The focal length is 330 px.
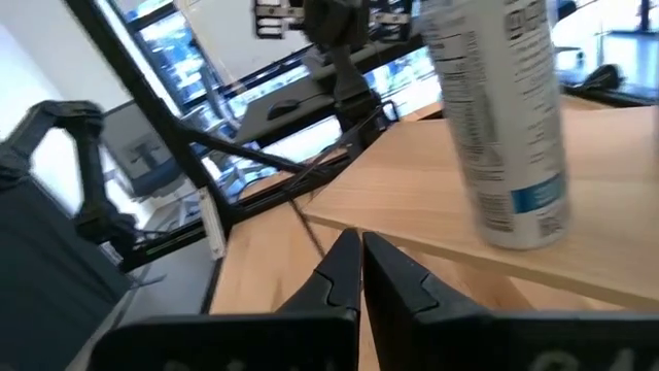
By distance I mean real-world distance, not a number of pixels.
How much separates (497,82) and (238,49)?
10.253 feet

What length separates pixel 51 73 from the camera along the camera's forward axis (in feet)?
8.908

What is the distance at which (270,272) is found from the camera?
0.546m

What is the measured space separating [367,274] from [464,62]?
116 millimetres

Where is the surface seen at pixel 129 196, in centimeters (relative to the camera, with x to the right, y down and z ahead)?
(-180.6, 9.8, 289.4)

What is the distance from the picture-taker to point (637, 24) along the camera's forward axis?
8.456ft

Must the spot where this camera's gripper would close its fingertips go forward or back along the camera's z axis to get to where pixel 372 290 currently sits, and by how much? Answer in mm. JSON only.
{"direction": "back", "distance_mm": 23}

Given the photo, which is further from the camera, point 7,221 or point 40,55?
point 40,55

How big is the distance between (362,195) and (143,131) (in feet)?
9.942

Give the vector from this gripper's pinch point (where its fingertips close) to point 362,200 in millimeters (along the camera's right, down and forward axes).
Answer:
(16, -3, 225)

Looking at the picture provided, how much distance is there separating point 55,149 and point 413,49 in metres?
2.573

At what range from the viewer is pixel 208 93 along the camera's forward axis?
291.0cm

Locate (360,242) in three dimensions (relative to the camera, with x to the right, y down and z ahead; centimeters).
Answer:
(0.7, 1.6, 9.3)

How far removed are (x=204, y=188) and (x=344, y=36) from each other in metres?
0.466

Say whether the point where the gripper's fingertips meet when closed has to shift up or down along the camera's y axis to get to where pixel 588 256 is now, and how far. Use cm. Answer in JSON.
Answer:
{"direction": "down", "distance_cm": 2.2}

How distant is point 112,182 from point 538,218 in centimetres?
333.4

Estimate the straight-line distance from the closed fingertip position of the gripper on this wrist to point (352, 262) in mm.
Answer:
30

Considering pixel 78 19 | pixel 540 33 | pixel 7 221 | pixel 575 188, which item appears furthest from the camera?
pixel 7 221

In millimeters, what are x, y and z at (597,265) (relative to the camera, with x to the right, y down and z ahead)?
(143, 44, 181)

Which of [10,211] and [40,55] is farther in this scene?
[40,55]

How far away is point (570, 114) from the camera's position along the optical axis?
0.310 meters

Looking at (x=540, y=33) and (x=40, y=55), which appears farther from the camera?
(x=40, y=55)

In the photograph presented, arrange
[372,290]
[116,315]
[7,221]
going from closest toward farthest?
[372,290] → [7,221] → [116,315]

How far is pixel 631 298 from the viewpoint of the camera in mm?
164

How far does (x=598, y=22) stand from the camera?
2.688 metres

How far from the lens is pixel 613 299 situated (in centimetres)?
17.1

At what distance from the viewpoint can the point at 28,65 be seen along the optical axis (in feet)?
8.582
